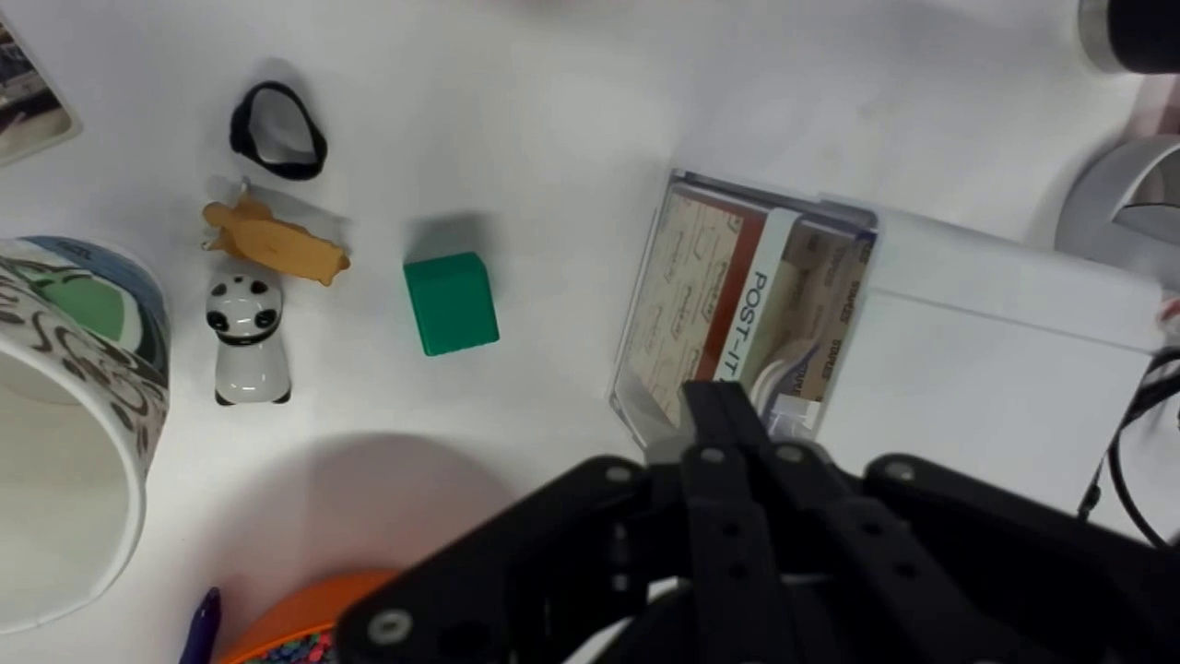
If something is placed just right of the green block at (448, 284) in the picture, is it on the side of the green block at (448, 284) that faces the paper cup?
1. no
2. yes
1.
Which side of centre would the panda figurine appear on in a copy of this photo wrongly mirrored left-to-right twice, left or right?
1. right
2. left
2.
Would the camera flash's light be weaker by the time it reached the paper cup than at the green block at (448, 284)?
1. no
2. yes
1.
In a horizontally flipped copy of this photo, which side of the green block at (448, 284) would the paper cup be on: left or right?
1. left
2. right
2.
Would lifting the panda figurine straight up in the picture leave it on the right side of the image?
1. yes
2. no
2.
